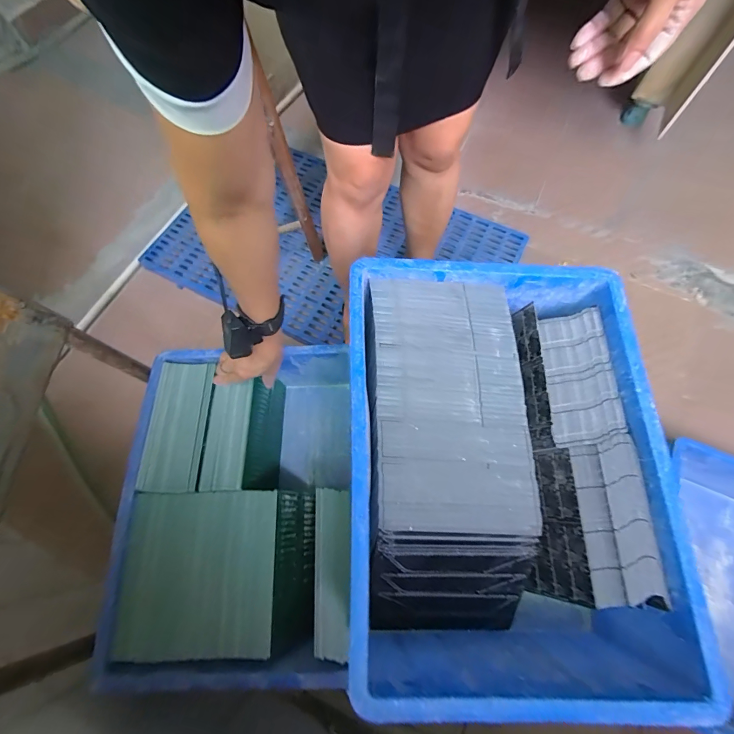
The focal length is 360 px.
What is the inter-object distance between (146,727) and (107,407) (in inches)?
25.66

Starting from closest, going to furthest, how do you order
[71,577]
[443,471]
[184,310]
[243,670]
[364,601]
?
[364,601] < [443,471] < [243,670] < [71,577] < [184,310]

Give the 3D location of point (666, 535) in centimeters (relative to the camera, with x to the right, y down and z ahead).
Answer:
(31.2, 17.5, 37.8)

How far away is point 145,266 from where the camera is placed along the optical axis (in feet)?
3.422

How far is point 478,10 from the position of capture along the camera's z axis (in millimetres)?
438

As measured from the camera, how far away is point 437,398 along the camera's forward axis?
439 mm

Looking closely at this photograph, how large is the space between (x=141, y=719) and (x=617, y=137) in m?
2.002

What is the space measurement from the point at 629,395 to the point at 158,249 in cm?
118.1

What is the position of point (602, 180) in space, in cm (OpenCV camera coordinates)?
(83.4, -66.1, 128.5)

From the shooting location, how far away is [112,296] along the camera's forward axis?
3.341ft

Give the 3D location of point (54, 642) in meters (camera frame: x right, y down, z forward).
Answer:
(-0.579, 0.509, 0.673)

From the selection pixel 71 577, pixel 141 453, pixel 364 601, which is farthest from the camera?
pixel 71 577

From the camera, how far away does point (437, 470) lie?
1.332 feet

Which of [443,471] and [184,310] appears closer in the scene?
[443,471]

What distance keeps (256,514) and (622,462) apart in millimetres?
486

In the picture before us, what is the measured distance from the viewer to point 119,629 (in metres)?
0.485

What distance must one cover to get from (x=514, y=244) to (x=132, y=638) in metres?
1.189

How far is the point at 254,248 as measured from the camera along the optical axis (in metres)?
0.403

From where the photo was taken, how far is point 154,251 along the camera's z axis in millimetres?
1059

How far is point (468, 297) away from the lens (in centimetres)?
48.8

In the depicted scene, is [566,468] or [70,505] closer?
[566,468]

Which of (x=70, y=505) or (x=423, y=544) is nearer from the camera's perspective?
(x=423, y=544)

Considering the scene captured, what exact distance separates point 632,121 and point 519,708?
1.732m
